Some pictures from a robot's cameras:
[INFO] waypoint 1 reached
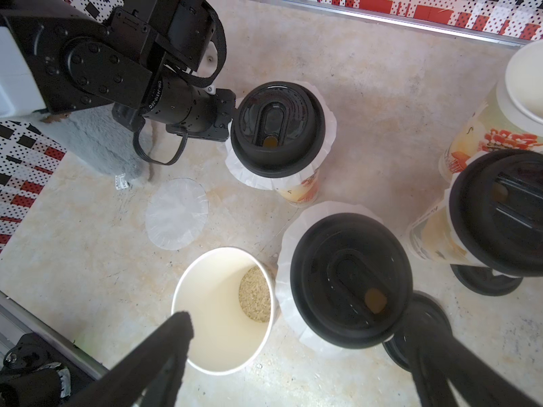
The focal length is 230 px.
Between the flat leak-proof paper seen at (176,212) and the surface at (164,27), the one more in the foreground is the surface at (164,27).
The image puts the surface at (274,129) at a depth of 20.1 cm.
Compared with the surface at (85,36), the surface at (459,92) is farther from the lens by 17.2 cm.
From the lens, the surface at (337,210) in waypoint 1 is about 18.7 cm away.
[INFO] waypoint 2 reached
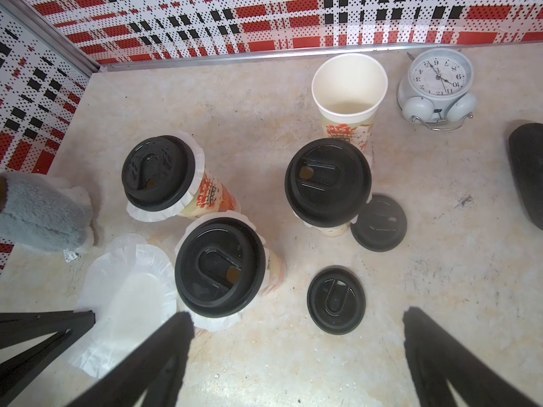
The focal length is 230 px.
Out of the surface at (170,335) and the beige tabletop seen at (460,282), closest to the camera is the surface at (170,335).
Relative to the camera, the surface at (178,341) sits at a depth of 9.1 cm.
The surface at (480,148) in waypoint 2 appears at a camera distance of 35.5 cm.
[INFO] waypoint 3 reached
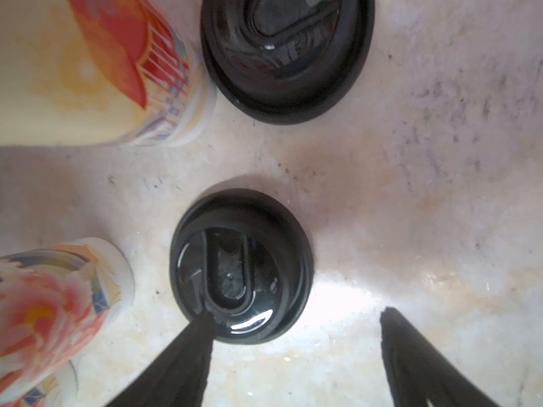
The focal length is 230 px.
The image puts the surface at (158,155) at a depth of 15.3 cm.
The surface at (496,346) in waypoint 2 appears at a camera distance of 28.1 cm.
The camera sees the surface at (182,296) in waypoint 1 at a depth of 20.7 cm.
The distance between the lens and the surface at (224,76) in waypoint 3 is 12.4 cm.
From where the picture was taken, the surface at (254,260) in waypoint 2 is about 21.9 cm away.
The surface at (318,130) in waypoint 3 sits 12.3 cm from the camera.
